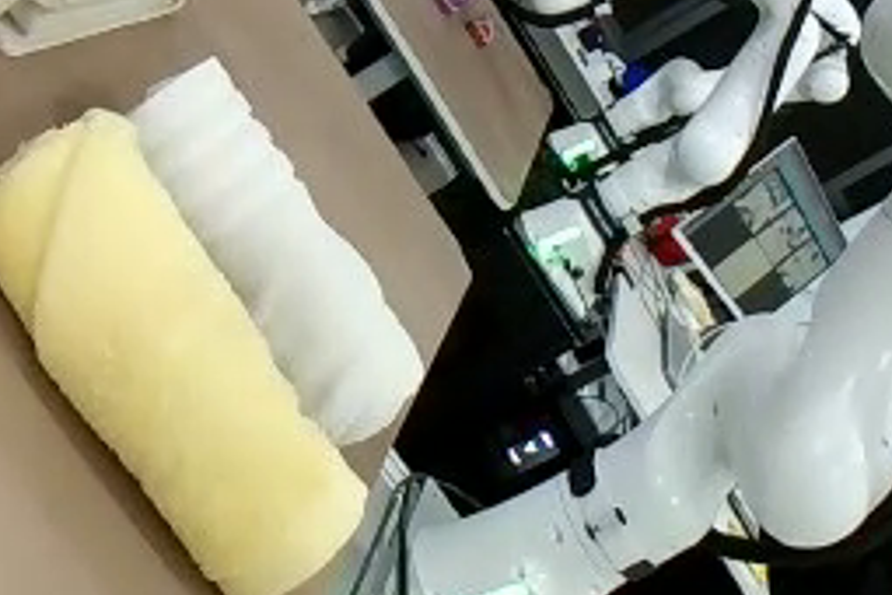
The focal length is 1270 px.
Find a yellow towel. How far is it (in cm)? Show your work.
Location: (152, 348)
Opposite edges: (25, 149), (303, 582)
Span in pixels = √((303 - 25)² + (582 - 149)²) = 515 px
Real span ≈ 21.2 cm
Distance from the camera = focal length · real span / span in pixels = 1270 · 21.2 / 515 = 52.3 cm
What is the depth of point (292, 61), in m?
1.006
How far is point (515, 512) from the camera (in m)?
1.075
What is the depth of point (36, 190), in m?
0.474
